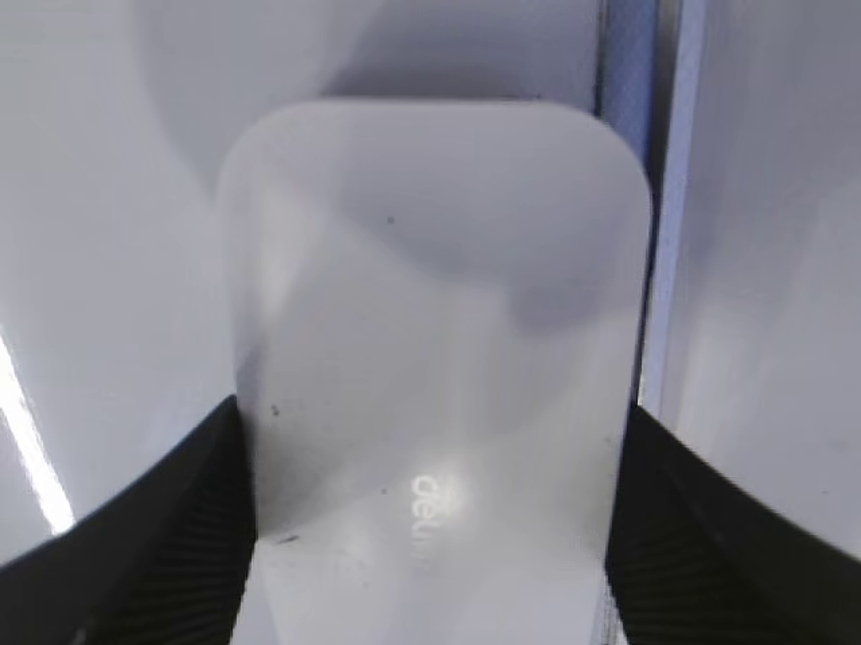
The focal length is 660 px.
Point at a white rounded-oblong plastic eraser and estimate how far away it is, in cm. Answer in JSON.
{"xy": [436, 350], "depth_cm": 10.1}
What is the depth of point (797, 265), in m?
0.154
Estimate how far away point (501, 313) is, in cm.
9.9
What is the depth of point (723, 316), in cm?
15.9
